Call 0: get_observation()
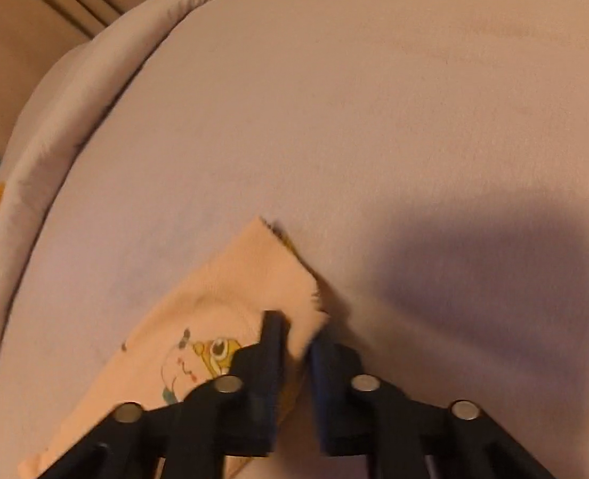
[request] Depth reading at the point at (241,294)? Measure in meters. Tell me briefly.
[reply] I'd estimate 0.119 m.
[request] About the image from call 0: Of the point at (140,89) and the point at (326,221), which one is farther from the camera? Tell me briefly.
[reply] The point at (140,89), it's more distant.
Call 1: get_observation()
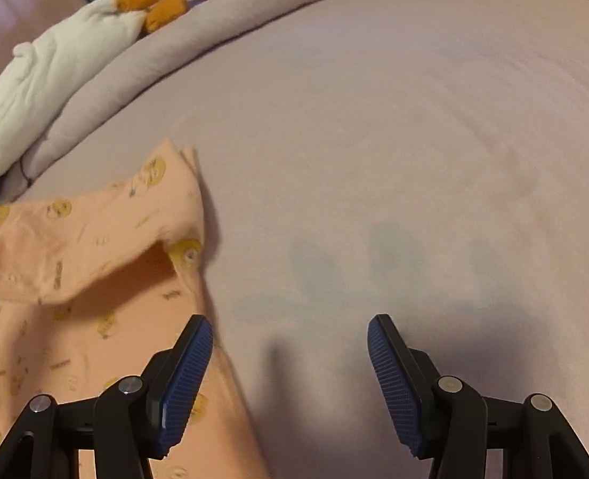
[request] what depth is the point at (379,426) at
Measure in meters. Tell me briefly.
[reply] 0.129 m from the camera.
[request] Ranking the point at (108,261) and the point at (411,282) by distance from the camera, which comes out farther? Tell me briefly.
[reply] I'd go with the point at (108,261).
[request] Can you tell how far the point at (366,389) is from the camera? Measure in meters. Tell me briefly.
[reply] Roughly 0.142 m from the viewpoint.
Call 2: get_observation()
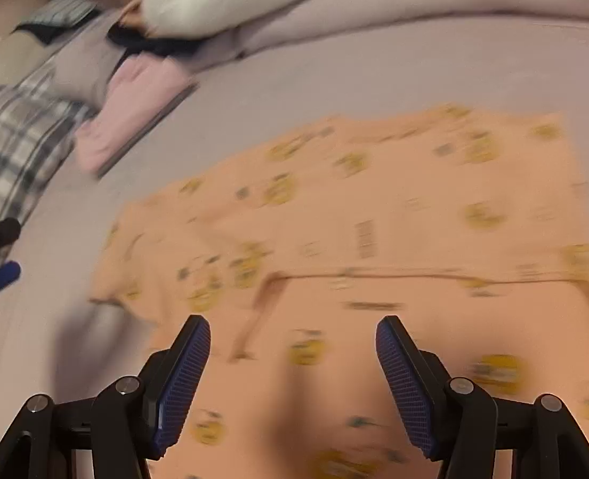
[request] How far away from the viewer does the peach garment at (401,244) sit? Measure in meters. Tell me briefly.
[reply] Depth: 0.216 m.
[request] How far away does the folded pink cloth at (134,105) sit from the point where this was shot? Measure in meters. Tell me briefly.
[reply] 0.498 m, roughly.
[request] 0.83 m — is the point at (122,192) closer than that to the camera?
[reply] yes
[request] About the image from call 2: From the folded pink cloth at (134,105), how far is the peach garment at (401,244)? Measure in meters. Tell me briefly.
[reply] That's roughly 0.513 m.
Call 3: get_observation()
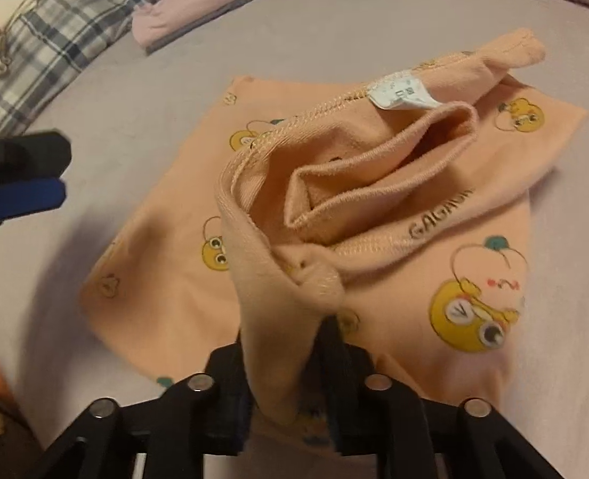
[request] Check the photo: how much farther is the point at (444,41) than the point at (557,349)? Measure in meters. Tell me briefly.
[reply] Around 0.149 m deeper.
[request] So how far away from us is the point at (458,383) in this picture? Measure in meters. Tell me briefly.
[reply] 0.100 m, roughly.
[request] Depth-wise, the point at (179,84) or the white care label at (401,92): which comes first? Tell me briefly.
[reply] The white care label at (401,92) is in front.
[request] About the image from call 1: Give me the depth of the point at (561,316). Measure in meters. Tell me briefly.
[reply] Maybe 0.119 m.
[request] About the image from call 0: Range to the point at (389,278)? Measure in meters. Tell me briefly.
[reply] Close to 0.099 m.
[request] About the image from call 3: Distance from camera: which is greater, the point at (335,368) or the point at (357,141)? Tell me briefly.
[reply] The point at (357,141) is the more distant one.
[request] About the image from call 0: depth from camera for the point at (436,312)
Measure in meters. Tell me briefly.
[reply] I'd estimate 0.090 m.
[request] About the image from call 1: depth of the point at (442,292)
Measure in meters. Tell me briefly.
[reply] The point at (442,292) sits about 0.153 m away.
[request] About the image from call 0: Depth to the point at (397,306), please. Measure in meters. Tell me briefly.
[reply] I'd say 0.096 m.
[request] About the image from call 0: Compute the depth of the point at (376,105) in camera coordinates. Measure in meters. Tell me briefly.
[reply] About 0.121 m from the camera.
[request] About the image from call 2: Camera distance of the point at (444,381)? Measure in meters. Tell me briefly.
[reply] Depth: 0.076 m.
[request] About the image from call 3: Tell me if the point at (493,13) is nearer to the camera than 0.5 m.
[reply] yes
